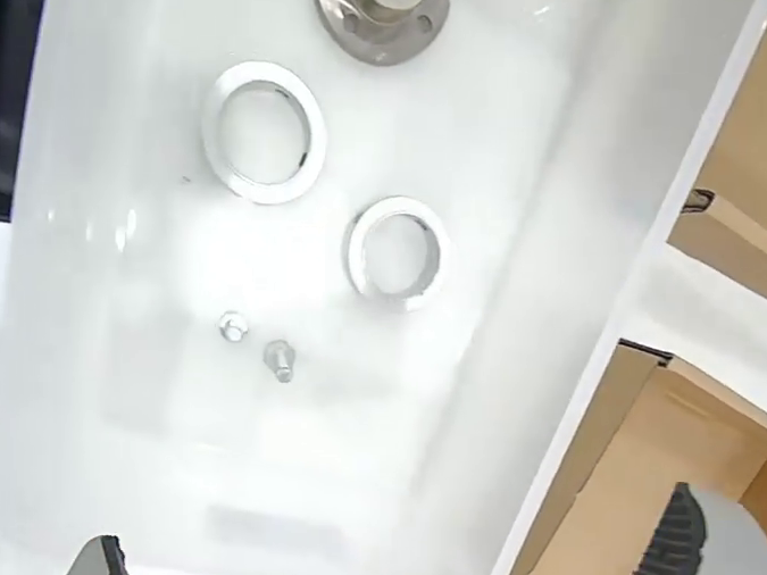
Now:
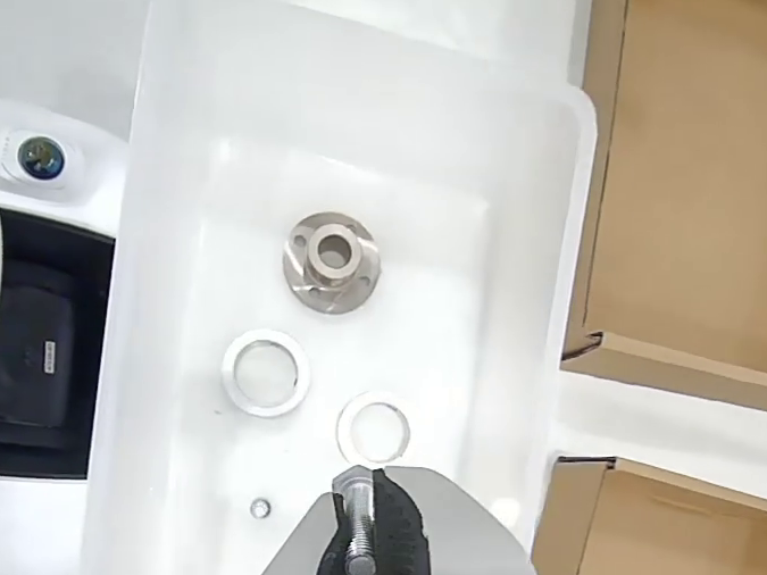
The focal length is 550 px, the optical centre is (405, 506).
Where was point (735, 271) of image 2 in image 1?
out of view
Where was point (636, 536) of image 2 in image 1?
[641, 430]
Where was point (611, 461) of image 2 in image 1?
[666, 358]
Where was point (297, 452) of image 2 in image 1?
[291, 258]
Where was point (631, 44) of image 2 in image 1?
out of view
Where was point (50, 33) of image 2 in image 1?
out of view
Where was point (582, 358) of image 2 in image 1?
hidden
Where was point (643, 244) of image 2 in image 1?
[764, 81]
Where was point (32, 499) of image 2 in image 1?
out of view
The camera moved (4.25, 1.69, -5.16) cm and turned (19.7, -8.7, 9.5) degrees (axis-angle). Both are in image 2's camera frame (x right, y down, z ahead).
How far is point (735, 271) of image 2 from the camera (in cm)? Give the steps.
In image 1: out of view, so can't triangulate
Depth by eye ≈ 36.7 cm
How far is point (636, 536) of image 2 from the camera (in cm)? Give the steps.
In image 1: (641, 430)
Lens distortion: small
Corrected for the turn = (641, 430) rotated by (-19.7, 8.7, -9.5) degrees = (746, 573)
Parallax in x = 746 − 636 = 110 px
Pixels from centre = 746 − 405 = 341 px
Depth = (focal length × move right − pixels from centre × move ahead) / parallax = (550 × 4.25 − 341 × (-5.16)) / 110 = (2337.5 − (-1759.56)) / 110 = 4097.06 / 110 = 37.2 cm
